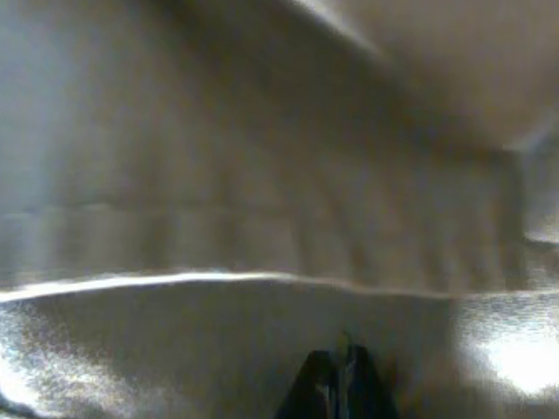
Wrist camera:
Input: Identify whichever of point (296,10) and point (15,414) lies farther from the camera.
Output: point (15,414)
Input: Find the real distance, not the image one, between point (102,349) and point (192,7).
Output: roughly 6.6cm
Input: Compute the depth of point (14,127) in camera coordinates.
Output: roughly 10.2cm
